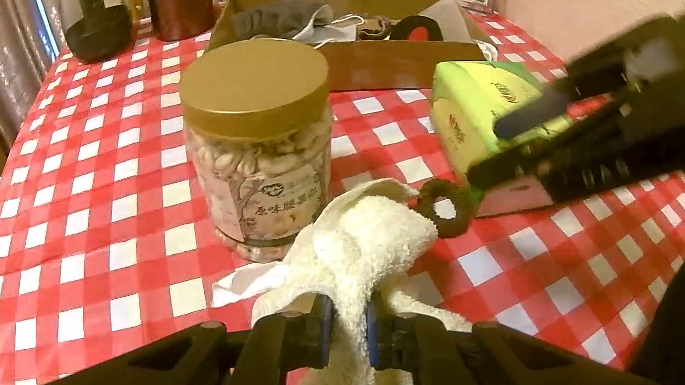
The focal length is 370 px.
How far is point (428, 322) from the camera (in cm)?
9.6
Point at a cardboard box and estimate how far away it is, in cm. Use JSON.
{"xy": [362, 63], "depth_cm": 38.6}
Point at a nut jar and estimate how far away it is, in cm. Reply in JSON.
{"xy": [257, 113], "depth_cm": 18.1}
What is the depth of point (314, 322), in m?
0.10
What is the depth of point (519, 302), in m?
0.25
